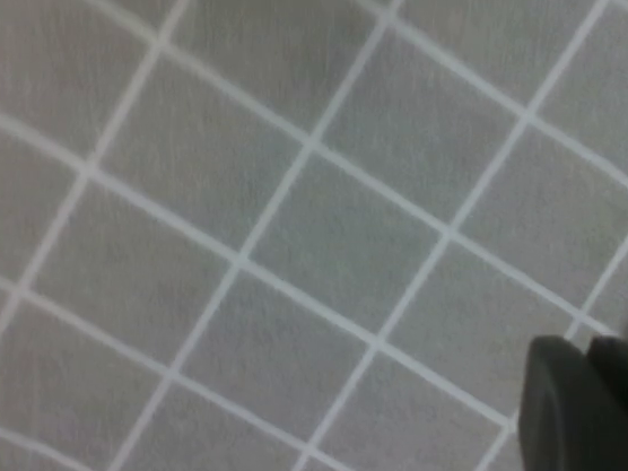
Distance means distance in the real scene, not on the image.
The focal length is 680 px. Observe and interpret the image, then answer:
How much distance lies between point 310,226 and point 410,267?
0.108 feet

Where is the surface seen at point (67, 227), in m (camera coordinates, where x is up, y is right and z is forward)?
(0.002, -0.070, 0.196)

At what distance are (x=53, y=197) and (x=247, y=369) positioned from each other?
0.247 feet

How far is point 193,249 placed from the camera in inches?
7.85

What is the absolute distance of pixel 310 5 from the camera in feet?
0.62

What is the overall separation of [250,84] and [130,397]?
10.0cm

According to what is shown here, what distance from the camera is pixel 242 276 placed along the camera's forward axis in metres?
0.20

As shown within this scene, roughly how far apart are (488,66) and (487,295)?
2.66 inches

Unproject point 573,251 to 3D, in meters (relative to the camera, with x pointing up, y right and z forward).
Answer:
(-0.005, 0.078, 0.206)

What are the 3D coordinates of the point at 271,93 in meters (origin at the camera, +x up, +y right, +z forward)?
(0.040, -0.012, 0.193)

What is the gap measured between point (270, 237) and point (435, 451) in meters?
0.09

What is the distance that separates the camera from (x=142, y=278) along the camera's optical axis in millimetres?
200

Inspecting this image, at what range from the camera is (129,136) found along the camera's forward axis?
7.60 inches

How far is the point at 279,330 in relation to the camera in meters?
0.20

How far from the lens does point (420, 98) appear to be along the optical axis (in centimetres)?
19.6

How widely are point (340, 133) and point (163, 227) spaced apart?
0.06 m

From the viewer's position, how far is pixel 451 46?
0.19m

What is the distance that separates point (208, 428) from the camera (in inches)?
8.23
